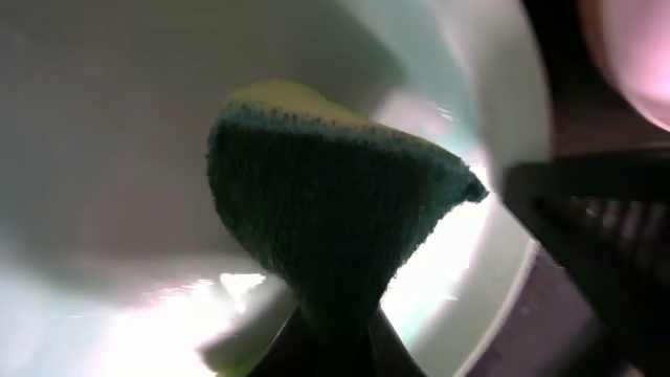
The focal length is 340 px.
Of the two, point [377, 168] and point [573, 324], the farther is point [573, 324].
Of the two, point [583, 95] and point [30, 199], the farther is point [583, 95].
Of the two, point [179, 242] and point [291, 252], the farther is point [179, 242].
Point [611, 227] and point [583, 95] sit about 2.7 inches from each other.
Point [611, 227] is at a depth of 3.9 inches.
